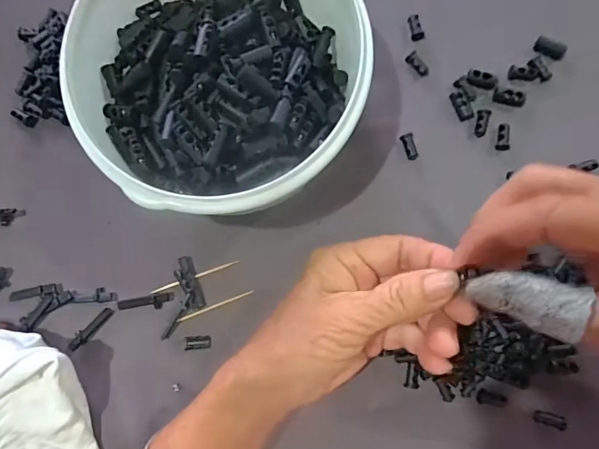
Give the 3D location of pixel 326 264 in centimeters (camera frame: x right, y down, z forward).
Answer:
(1.3, 2.2, 23.6)

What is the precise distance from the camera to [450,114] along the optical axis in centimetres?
30.9

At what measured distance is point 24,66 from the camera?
1.017ft

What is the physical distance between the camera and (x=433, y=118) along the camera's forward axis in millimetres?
309

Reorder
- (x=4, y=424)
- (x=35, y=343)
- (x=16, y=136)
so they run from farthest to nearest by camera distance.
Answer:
1. (x=16, y=136)
2. (x=35, y=343)
3. (x=4, y=424)

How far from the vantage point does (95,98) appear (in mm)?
262

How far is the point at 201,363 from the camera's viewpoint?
0.283m

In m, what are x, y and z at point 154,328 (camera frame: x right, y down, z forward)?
(-0.097, 0.070, 0.285)

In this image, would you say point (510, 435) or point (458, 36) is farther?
point (458, 36)

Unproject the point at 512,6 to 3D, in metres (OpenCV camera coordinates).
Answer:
(0.138, -0.141, 0.318)

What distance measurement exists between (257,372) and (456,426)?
0.137 metres

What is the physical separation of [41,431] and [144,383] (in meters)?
0.065

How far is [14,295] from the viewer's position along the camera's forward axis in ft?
0.948

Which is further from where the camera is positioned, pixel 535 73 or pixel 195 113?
pixel 535 73

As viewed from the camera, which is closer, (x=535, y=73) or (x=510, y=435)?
(x=510, y=435)

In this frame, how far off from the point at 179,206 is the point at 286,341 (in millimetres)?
88

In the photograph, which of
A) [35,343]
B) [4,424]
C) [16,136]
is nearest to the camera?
[4,424]

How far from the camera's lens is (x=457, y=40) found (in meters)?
0.315

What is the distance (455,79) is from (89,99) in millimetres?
232

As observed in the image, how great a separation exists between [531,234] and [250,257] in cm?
16.3

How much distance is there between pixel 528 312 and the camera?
193mm

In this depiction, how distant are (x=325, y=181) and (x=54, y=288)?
0.196 m

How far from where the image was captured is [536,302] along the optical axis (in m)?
0.190
